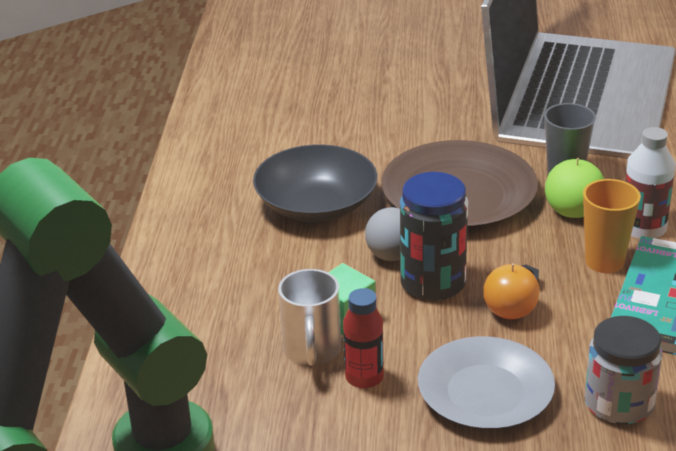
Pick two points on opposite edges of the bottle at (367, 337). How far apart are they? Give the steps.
Real size ~ 4.3 cm
Edge pixels: (343, 338), (383, 337)
Size in the image = sqrt((383 - 343)**2 + (338 - 337)**2) = 40 px
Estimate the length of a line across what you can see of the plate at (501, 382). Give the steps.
Real size ~ 14.8 cm
Edge pixels: (418, 382), (554, 382)
Size in the image = 554 - 418 = 136 px
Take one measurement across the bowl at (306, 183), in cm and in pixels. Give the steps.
Real size ~ 16.1 cm
Edge pixels: (253, 183), (375, 183)
Size in the image = 375 - 253 = 122 px
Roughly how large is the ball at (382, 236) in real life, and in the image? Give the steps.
Real size ~ 6.1 cm
Edge pixels: (382, 209), (382, 258)
Size in the image = 258 - 209 = 49 px
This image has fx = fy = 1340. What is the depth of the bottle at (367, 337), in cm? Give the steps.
Depth = focal length * real size / size in the image = 1340 * 4.3 / 40 = 144.1 cm
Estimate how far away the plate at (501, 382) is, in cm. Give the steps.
Depth = focal length * real size / size in the image = 1340 * 14.8 / 136 = 145.8 cm
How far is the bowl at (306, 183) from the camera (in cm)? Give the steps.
Depth = focal length * real size / size in the image = 1340 * 16.1 / 122 = 176.8 cm
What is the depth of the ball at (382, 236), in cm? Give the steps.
Depth = focal length * real size / size in the image = 1340 * 6.1 / 49 = 166.8 cm
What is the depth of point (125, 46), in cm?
403.4
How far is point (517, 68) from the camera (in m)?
1.997
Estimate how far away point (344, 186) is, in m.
1.806
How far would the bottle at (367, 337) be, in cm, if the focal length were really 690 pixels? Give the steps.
Depth = focal length * real size / size in the image = 690 * 4.3 / 40 = 74.2 cm
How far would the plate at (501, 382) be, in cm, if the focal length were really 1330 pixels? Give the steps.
Depth = focal length * real size / size in the image = 1330 * 14.8 / 136 = 144.7 cm
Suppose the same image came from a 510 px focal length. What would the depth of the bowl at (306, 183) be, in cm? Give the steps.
Depth = focal length * real size / size in the image = 510 * 16.1 / 122 = 67.3 cm
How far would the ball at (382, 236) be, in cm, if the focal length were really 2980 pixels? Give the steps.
Depth = focal length * real size / size in the image = 2980 * 6.1 / 49 = 371.0 cm
